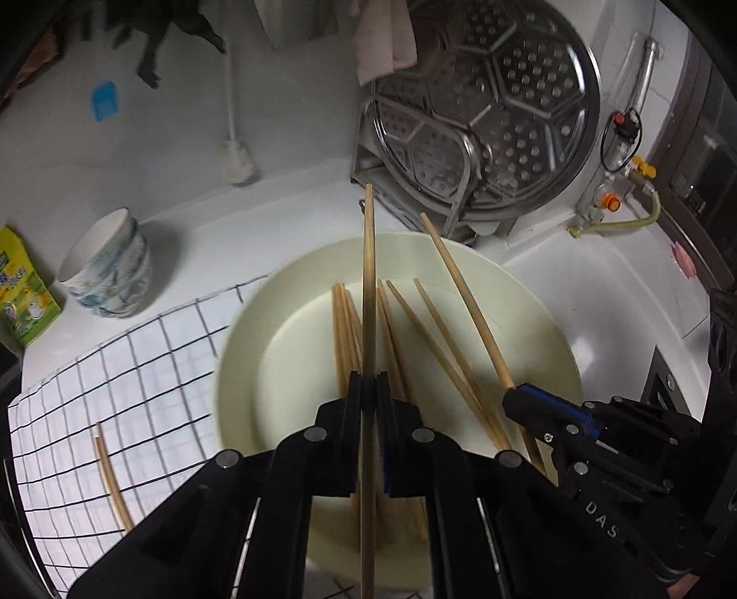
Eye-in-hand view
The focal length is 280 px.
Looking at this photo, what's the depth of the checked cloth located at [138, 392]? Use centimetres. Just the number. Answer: 20.5
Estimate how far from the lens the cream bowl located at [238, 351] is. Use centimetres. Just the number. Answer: 18.7
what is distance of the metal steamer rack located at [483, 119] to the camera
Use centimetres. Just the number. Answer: 22.5
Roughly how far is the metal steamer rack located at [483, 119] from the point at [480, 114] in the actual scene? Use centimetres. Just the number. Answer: 0.6
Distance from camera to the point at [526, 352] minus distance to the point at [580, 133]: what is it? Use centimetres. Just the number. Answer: 9.7
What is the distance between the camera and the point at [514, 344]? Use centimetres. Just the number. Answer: 26.5
